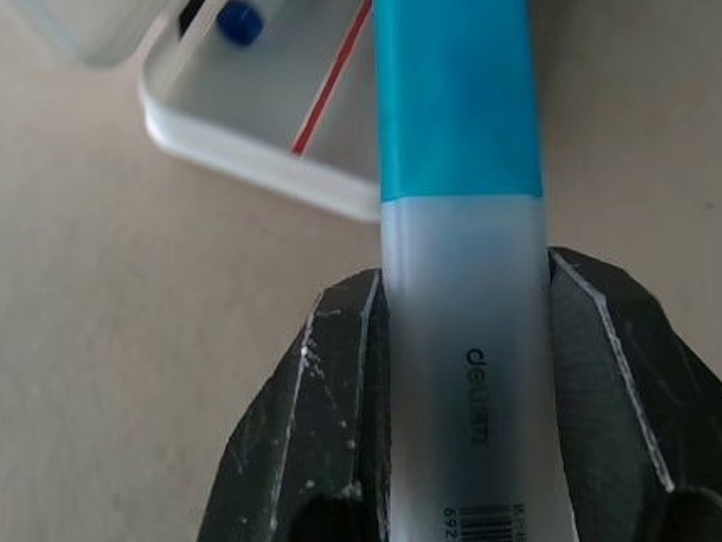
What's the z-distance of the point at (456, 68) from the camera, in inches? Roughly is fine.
4 in
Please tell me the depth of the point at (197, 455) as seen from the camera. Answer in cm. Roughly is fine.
15 cm
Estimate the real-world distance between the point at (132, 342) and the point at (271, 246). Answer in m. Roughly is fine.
0.04 m
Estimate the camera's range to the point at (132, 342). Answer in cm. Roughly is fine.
16 cm
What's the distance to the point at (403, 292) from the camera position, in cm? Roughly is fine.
9 cm
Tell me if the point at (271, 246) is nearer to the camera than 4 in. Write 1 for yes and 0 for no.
0
